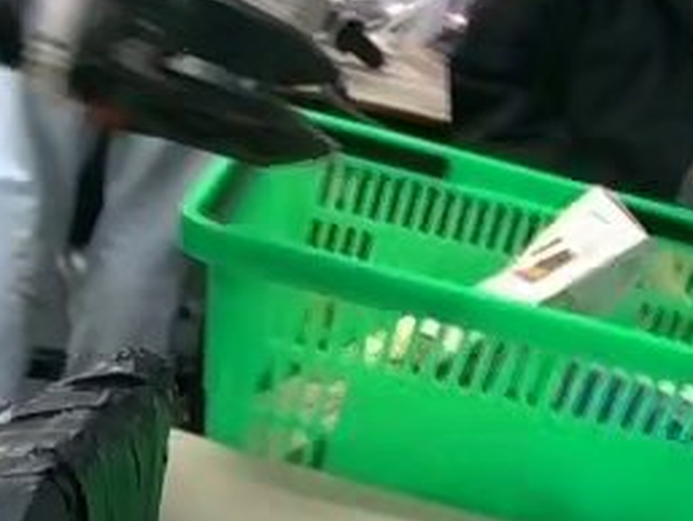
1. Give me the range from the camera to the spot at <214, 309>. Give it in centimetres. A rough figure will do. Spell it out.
Fifty-four centimetres
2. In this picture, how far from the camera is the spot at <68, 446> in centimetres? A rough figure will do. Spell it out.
Eight centimetres
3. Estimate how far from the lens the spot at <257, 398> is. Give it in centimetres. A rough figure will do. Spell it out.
Fifty-six centimetres
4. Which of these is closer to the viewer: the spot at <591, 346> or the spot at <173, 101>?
The spot at <173, 101>
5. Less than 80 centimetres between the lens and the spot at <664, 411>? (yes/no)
Yes
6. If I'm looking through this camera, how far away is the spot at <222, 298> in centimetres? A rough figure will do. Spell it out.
Fifty-four centimetres
